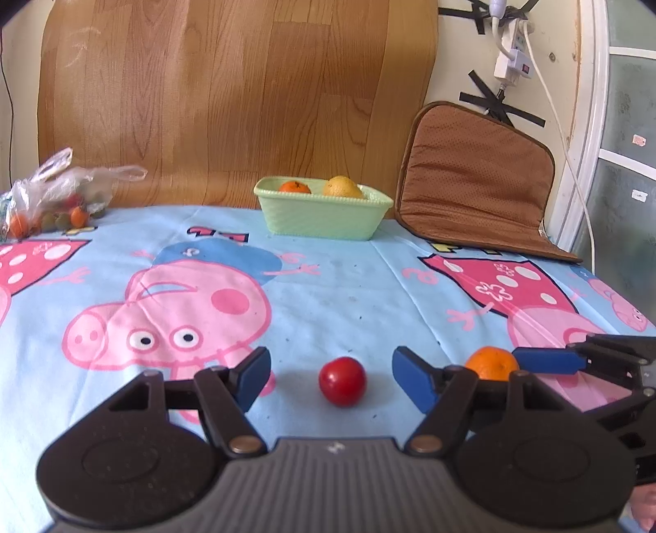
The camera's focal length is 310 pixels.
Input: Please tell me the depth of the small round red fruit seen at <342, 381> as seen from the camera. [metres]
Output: approximately 0.146 metres
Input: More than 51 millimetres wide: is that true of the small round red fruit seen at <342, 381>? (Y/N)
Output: N
